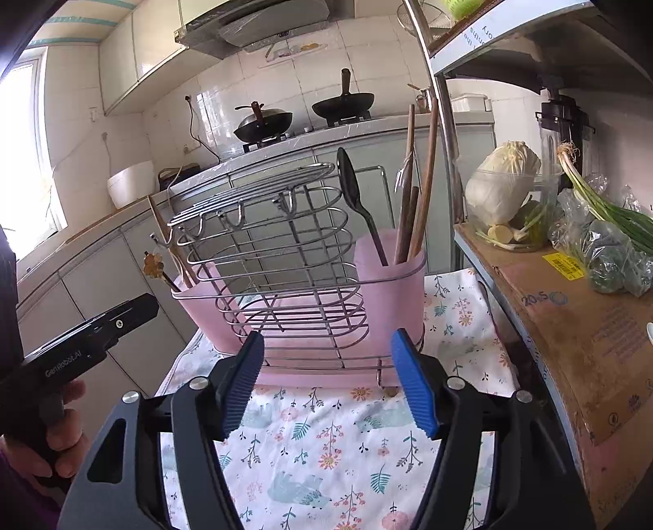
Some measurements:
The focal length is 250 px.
Question: What depth would a depth sensor at the camera report for the gold-topped utensil @ (x=153, y=261) in centimeters?
Answer: 22.7

Question: Let me know the depth of the steel shelf post @ (x=445, y=122). [centimeters]
Answer: 43.4

Question: How far into the scene is the surface at (x=445, y=208), counting from the camera in centimeters?
Answer: 98.4

Question: How far back from the lens is the surface at (x=295, y=399) in centimeters?
Answer: 28.0

Question: Straight-line distance, the steel shelf post @ (x=445, y=122) to the surface at (x=349, y=354) in centimeters?
Answer: 50.0

Question: the camera and the surface at (x=212, y=104) less than 80cm apart? True or false?
Answer: False

Question: Does the surface at (x=349, y=354) appear deeper in the image than the surface at (x=221, y=372)? True or false?
Answer: True

